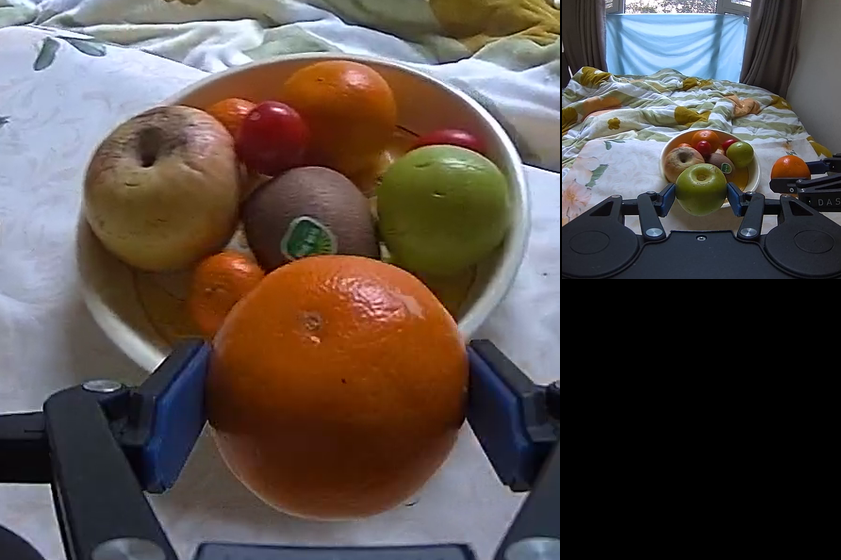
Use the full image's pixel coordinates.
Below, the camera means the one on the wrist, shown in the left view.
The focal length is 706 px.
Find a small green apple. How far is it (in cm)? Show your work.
Location: (446, 207)
Opposite edges: (378, 213), (509, 207)
Span in the image = sqrt((509 - 378)^2 + (213 - 207)^2) = 131 px
Real span ≈ 5.3 cm
Distance = focal length * real span / span in the image = 706 * 5.3 / 131 = 28.6 cm
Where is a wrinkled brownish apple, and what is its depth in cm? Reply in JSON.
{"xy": [163, 197], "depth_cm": 27.3}
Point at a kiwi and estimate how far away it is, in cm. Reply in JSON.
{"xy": [314, 216], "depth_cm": 27.8}
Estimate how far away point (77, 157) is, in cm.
38.5
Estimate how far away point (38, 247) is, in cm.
34.2
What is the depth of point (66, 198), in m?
0.364
